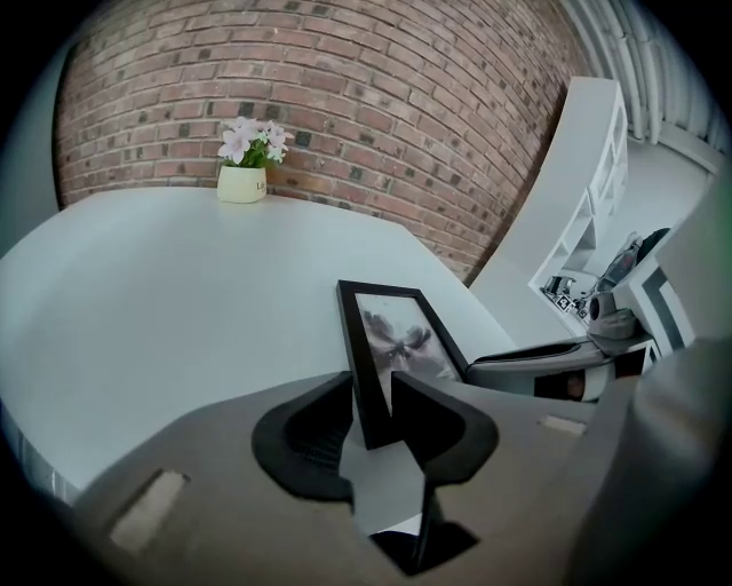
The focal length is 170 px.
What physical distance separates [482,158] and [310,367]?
829 mm

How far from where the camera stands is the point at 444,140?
17.28 inches

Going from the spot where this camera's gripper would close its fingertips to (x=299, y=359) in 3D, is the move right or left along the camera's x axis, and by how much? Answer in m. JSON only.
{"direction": "left", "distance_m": 0.058}

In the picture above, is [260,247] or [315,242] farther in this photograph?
[315,242]

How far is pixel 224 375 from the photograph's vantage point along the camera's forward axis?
87 mm

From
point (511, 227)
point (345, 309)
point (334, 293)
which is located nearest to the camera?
point (345, 309)

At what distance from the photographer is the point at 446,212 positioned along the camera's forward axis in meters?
0.62

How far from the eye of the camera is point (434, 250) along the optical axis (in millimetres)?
735

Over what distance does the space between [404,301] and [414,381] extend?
12.2cm

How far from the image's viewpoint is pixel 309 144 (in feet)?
1.25

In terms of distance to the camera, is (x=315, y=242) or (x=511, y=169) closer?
(x=315, y=242)

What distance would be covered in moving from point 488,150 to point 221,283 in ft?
2.87

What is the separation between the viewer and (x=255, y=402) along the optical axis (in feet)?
0.20

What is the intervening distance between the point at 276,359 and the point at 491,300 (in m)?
0.94

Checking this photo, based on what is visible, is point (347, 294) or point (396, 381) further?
point (347, 294)

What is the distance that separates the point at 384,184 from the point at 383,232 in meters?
0.21

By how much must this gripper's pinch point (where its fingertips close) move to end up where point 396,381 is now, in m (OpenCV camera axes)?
(0.009, 0.003, -0.014)

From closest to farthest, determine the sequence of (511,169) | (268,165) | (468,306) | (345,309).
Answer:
(345,309) < (468,306) < (268,165) < (511,169)

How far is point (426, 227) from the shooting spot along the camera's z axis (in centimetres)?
64.8

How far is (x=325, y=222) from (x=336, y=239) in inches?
3.32

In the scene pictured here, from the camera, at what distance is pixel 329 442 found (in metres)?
0.07

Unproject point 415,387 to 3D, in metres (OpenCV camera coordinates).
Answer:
(0.024, 0.050, 0.079)

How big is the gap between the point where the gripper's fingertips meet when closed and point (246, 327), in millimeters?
107

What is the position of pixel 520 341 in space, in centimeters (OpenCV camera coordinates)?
(66.5, 23.0, 58.4)

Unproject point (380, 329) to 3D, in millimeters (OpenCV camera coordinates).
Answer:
(12, 37, 156)

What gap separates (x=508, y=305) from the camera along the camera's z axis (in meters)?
0.67

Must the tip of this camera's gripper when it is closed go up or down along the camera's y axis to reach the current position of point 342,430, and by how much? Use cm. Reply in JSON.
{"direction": "down", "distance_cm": 3.6}
